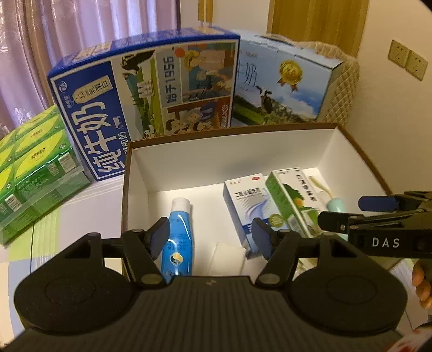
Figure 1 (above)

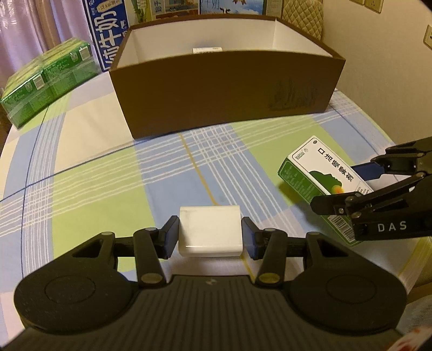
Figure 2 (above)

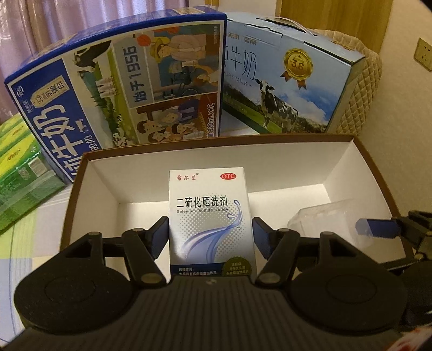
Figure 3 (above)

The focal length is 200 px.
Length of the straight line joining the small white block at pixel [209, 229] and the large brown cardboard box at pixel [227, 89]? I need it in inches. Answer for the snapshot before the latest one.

Roughly 7.2 in.

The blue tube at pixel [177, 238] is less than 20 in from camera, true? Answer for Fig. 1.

yes

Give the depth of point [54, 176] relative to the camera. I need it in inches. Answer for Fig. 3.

10.4 in or so.

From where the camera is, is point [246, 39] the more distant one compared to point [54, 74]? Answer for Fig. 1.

yes

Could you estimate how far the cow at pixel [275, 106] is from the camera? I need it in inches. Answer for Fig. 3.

Looks like 12.1 in.

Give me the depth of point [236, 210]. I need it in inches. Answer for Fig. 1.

10.7 in, roughly.

